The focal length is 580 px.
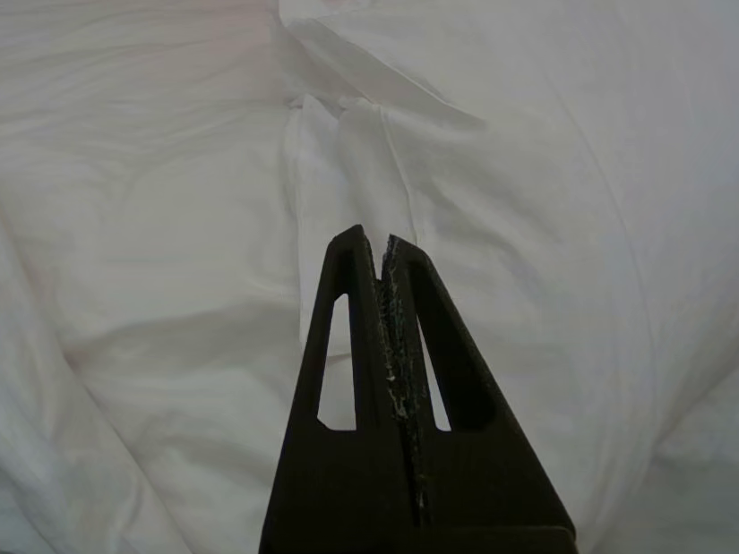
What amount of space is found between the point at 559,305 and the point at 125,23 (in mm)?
877

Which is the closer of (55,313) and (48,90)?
(55,313)

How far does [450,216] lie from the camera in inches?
12.41

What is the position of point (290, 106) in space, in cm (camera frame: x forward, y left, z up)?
(50.2, 6.9, 14.8)

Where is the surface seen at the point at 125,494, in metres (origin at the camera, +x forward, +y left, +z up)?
(0.298, 0.129, -0.115)

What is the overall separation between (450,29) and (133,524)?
0.355 metres

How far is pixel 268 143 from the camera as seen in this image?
1.411ft

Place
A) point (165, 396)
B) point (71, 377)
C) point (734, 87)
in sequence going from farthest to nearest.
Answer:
point (734, 87), point (165, 396), point (71, 377)

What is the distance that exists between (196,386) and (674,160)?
30.3 cm

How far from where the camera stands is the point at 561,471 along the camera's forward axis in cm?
28.1

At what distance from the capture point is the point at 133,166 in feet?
1.369

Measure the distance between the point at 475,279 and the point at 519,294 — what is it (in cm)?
2.3

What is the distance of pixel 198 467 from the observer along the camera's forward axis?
1.082ft

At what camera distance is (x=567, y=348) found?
0.291 metres

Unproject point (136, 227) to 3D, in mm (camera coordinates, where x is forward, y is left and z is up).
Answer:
(374, 154, 32)

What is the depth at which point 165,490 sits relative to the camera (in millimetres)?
330

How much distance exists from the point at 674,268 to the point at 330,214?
7.68 inches

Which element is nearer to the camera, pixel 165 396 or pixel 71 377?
pixel 71 377

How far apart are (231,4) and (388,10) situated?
0.772m

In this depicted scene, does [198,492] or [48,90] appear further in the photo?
[48,90]

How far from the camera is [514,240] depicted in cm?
30.3

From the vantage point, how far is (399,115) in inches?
13.68

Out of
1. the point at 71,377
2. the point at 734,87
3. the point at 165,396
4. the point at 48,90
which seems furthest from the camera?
the point at 48,90
